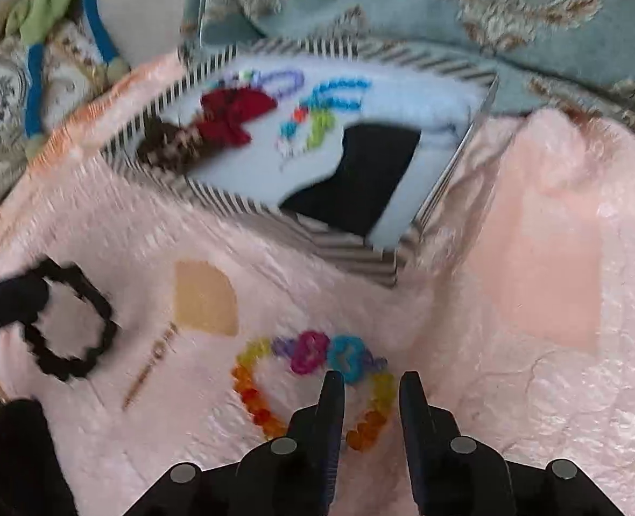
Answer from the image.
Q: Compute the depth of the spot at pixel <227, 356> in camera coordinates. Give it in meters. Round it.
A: About 0.17 m.
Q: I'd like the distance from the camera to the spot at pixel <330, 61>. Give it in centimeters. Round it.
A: Maybe 33 cm.
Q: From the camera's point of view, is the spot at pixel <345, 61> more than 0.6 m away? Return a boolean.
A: false
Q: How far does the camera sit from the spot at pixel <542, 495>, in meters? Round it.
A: Roughly 0.05 m from the viewpoint.
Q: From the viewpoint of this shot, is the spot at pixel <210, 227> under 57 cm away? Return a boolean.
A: true
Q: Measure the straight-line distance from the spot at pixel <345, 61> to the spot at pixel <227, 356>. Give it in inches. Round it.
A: Around 12 in.
